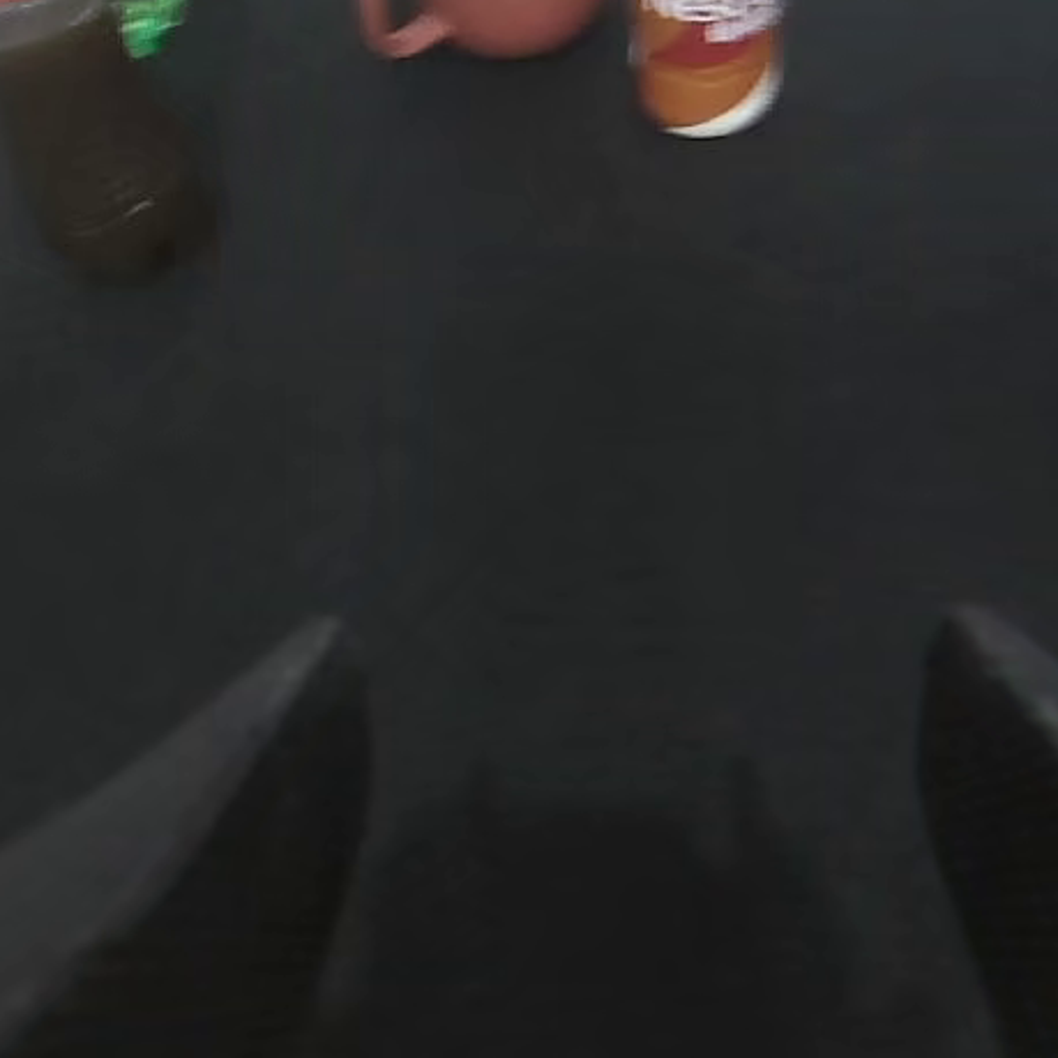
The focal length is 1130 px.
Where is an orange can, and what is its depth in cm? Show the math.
Pixel: (706, 40)
Opposite edges: (630, 46), (780, 46)
Size in pixels = 780 - 630 = 150 px
Physical size ≈ 5.2 cm
Depth = focal length × physical size / size in pixels = 1130 × 5.2 / 150 = 39.2 cm
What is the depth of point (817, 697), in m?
0.281
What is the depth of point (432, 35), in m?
0.435
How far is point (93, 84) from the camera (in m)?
0.340
